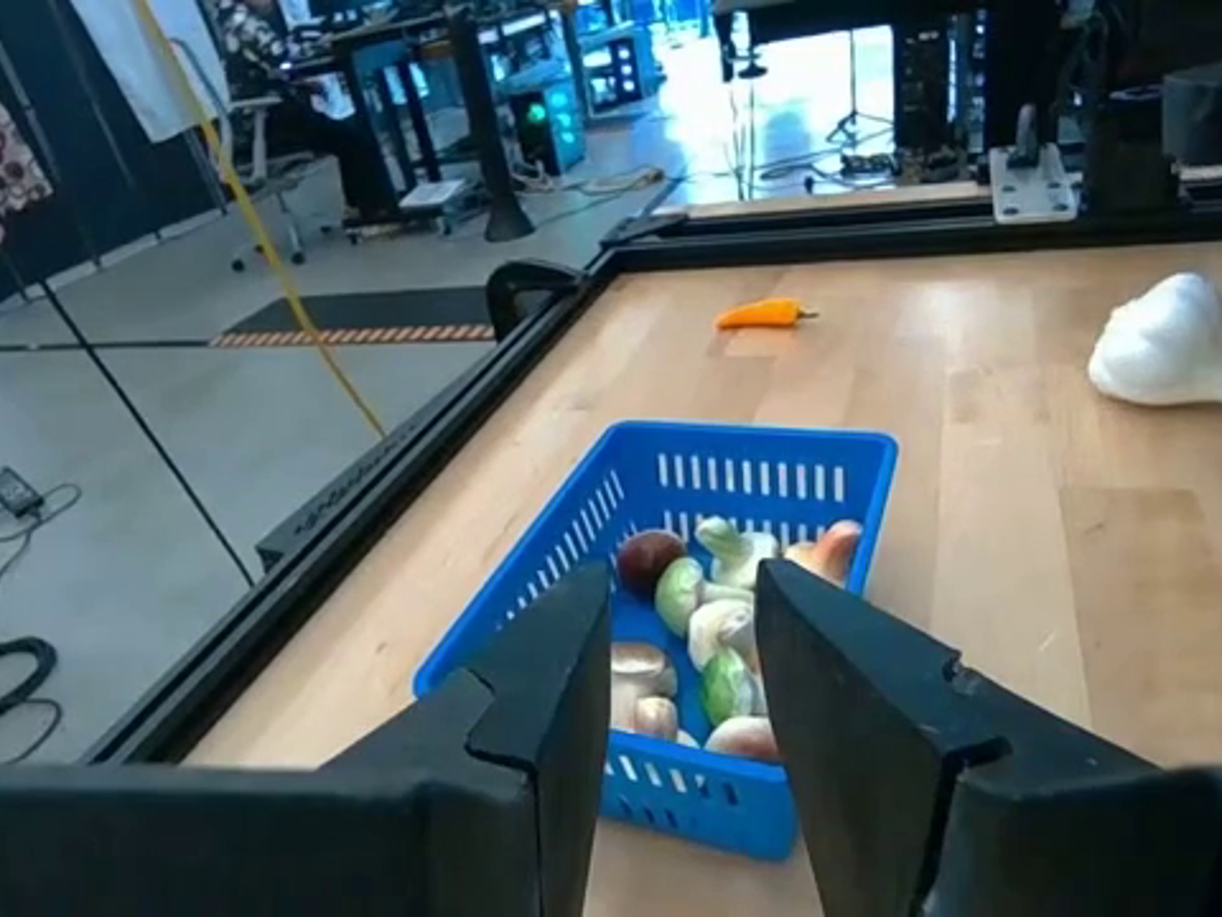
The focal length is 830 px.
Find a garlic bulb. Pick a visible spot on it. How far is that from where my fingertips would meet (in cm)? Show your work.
Where the fingertips would meet: at (689, 611), depth ≈ 11.0 cm
Garlic bulb: at (1162, 360), depth ≈ 36.1 cm
Ahead = object depth - fingertip depth = 36.1 - 11.0 = 25.1 cm
Right of the fingertips ≈ 23.2 cm
Down from the fingertips ≈ -6.6 cm
Total distance = √(ahead² + right² + down²) = √(25.1² + 23.2² + (-6.6)²) = 34.8 cm
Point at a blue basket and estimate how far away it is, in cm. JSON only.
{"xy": [665, 475], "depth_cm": 33.6}
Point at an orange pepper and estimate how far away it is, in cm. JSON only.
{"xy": [772, 314], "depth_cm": 52.6}
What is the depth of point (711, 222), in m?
0.690
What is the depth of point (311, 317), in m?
3.340
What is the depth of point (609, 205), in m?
3.759
